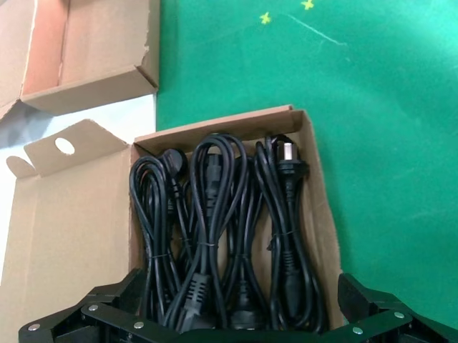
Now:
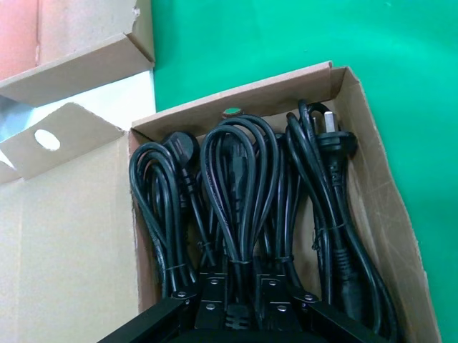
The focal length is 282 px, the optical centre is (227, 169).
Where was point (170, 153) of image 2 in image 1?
[163, 166]
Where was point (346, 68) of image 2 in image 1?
[303, 111]
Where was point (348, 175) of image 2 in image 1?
[302, 194]
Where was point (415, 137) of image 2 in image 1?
[356, 168]
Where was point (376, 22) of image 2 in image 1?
[336, 73]
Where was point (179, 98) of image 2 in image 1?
[175, 119]
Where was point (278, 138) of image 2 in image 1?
[247, 161]
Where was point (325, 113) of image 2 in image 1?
[285, 144]
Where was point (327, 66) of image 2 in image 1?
[287, 109]
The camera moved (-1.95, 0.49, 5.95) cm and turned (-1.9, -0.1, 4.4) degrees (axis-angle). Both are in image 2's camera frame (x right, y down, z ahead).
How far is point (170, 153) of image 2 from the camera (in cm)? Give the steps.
Match in image 1: (163, 166)
Lens distortion: small
Without the rotation = (163, 166) rotated by (1.9, 0.1, -4.4) degrees = (163, 162)
Disparity in y = 162 - 153 = 9 px, too small to triangulate
Estimated depth ≈ 22.8 cm
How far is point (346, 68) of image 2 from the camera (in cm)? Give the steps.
Match in image 1: (303, 111)
Lens distortion: small
Without the rotation = (303, 111) rotated by (1.9, 0.1, -4.4) degrees = (299, 95)
Disparity in x = 299 - 346 = -47 px
Pixels from centre = 299 - 227 = 72 px
Depth = (focal length · move right - pixels from centre · move ahead) / disparity = (282 · (-1.95) - 72 · 5.95) / (-47) = (-549.9 - 428.4) / (-47) = -978.3 / (-47) = 20.8 cm
